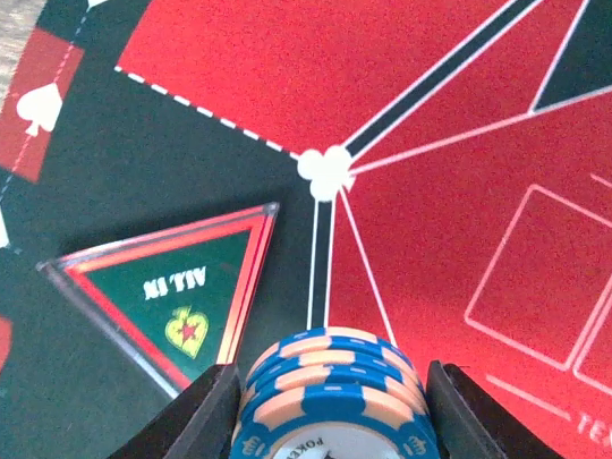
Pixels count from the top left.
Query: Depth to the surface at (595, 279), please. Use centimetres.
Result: about 12.8 cm
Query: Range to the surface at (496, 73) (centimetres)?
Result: about 12.8 cm
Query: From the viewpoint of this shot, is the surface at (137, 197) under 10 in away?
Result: yes
